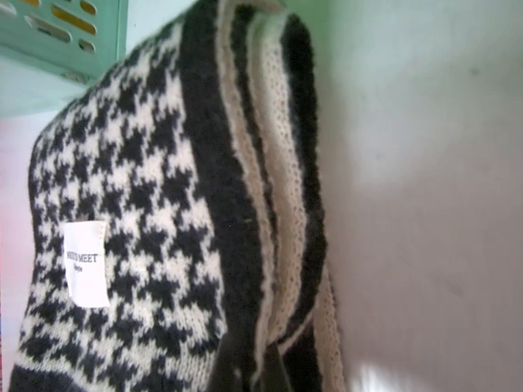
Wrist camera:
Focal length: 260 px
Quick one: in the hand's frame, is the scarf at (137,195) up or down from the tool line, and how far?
up 37 mm
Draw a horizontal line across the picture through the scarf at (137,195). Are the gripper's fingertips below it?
yes
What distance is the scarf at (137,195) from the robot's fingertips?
roughly 81 mm
